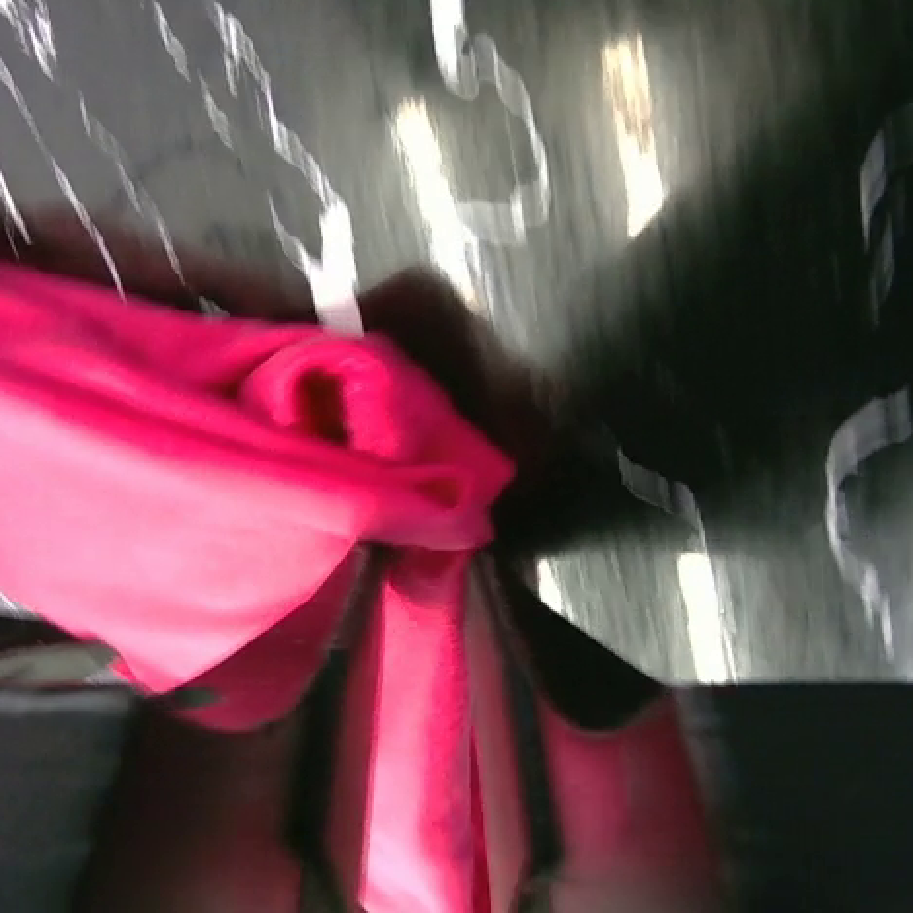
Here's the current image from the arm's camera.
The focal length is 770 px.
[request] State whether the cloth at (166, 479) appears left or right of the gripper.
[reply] left
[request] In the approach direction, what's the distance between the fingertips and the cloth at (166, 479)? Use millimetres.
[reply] 9 millimetres
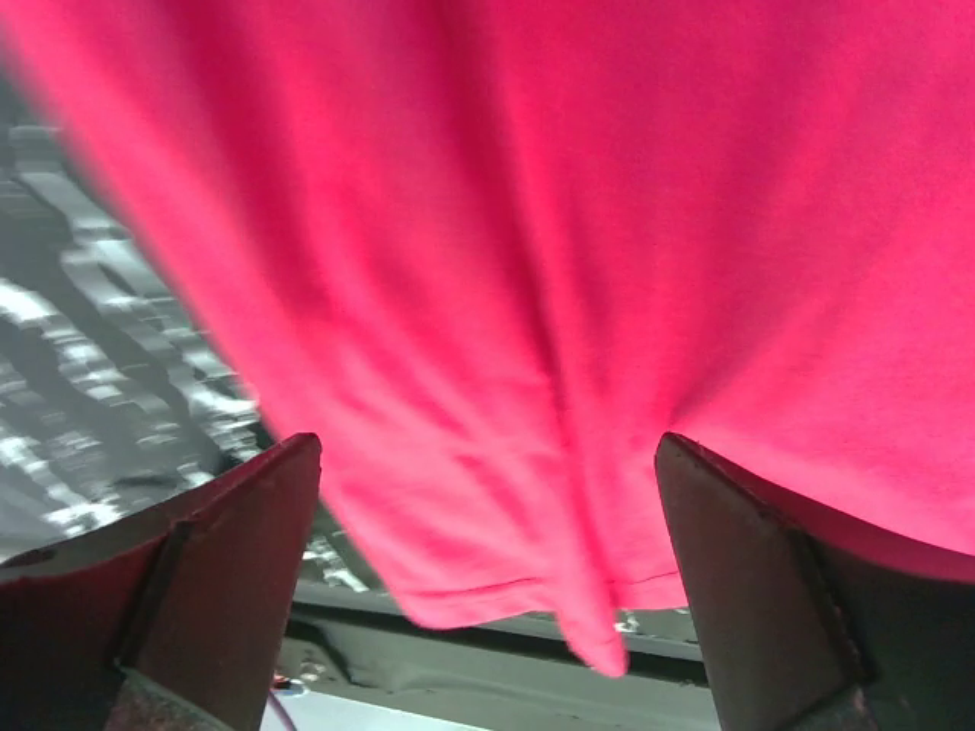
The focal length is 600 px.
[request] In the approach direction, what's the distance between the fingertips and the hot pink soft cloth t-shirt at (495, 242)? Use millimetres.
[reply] 33 millimetres
